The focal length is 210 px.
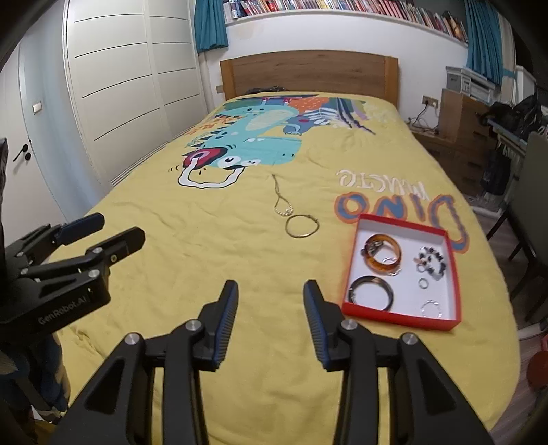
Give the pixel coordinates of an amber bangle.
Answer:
(383, 257)

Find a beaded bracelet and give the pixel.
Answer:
[429, 262]

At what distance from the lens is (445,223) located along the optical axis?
38.3 centimetres

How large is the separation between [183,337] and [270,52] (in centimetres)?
199.4

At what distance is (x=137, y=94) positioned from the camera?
1010 mm

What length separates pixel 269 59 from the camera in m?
1.36

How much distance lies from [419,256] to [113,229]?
787 mm

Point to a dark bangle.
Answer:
[371,292]

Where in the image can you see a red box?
[350, 270]

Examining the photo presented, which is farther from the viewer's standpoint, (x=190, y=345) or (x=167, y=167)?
(x=167, y=167)

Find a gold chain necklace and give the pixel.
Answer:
(281, 200)

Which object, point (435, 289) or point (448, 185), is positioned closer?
point (435, 289)

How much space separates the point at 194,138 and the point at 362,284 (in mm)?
1079

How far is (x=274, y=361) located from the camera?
0.24 metres

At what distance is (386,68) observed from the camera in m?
1.11

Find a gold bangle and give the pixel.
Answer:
[302, 225]

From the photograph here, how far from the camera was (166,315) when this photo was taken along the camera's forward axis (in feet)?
1.01

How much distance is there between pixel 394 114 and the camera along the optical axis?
3.521 feet

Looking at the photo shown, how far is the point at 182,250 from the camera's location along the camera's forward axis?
41.7 cm

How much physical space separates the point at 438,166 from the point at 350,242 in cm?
64.1

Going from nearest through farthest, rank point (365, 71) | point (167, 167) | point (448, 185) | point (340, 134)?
point (448, 185) < point (167, 167) < point (340, 134) < point (365, 71)

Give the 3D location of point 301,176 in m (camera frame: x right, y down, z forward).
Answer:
(0.087, -0.152, 0.578)

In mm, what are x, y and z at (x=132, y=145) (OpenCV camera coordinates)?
(-946, -576, 1122)
